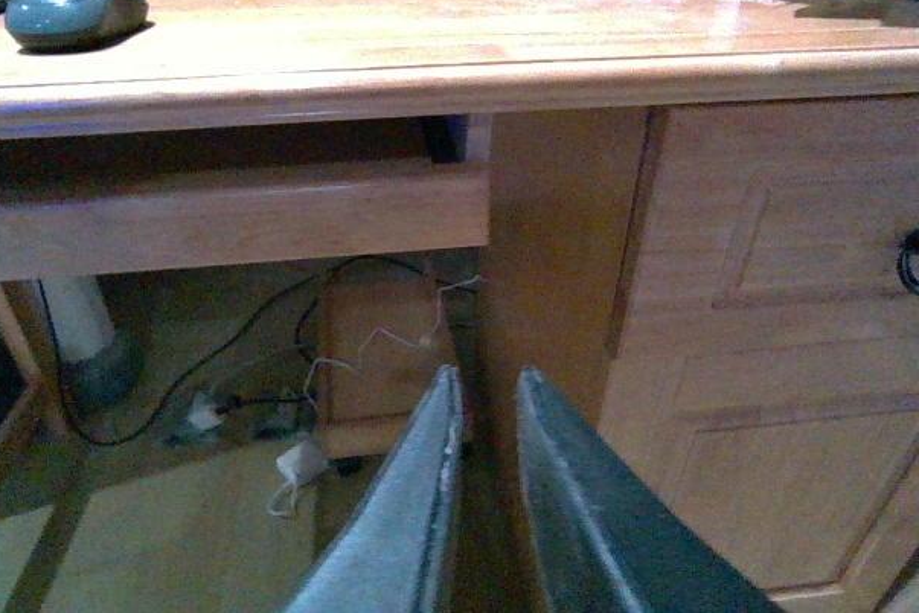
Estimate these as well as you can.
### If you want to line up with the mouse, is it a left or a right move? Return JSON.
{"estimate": "left"}

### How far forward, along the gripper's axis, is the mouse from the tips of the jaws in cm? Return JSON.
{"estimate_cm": 27.9}

